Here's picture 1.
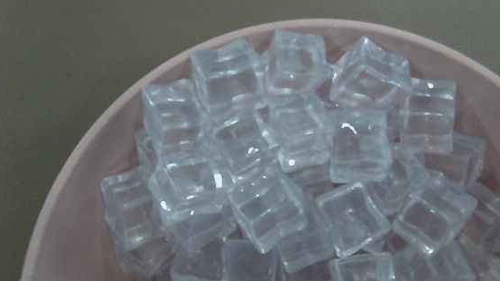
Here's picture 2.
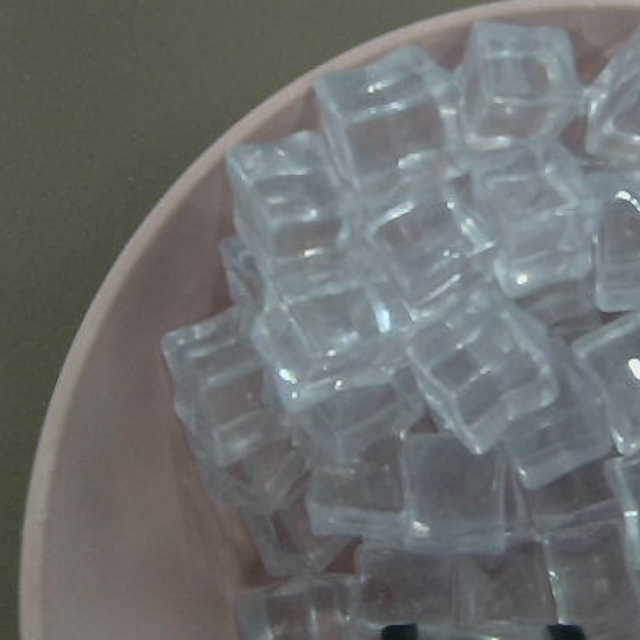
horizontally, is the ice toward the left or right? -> right
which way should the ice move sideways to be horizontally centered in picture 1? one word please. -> left
